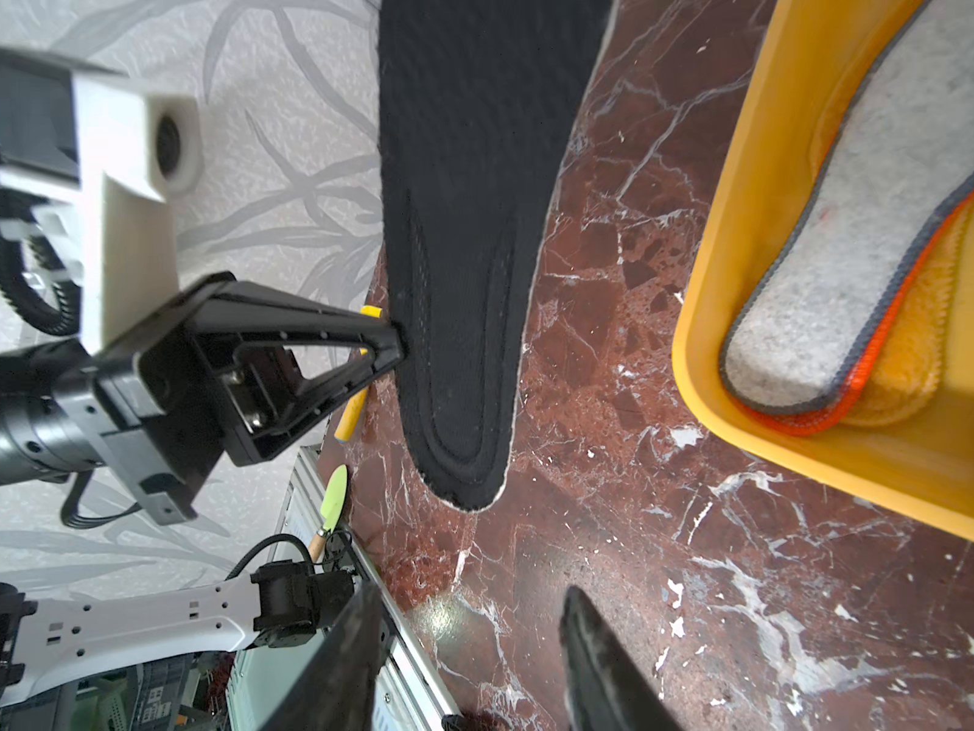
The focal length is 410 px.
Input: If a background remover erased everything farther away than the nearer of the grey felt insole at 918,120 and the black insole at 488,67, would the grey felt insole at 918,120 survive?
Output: no
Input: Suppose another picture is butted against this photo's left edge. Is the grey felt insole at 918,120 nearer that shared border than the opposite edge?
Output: no
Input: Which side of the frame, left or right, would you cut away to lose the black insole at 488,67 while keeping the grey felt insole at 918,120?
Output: left
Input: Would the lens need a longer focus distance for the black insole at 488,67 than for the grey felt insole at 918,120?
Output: no
